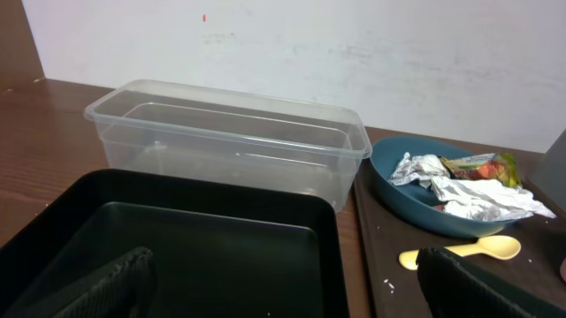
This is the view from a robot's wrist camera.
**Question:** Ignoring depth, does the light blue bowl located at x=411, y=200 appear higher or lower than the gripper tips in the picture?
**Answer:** higher

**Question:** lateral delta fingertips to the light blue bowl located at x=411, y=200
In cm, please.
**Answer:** 14.6 centimeters right

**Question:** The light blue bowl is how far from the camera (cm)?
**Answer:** about 33.1 centimeters

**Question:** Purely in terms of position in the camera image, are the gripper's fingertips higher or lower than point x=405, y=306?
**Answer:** higher

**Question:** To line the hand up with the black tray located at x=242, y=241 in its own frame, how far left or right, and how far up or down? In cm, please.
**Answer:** 4.5 centimeters left, 14.1 centimeters down

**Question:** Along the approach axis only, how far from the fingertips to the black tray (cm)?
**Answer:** about 16.5 centimeters

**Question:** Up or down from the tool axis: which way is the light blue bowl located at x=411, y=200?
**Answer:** down

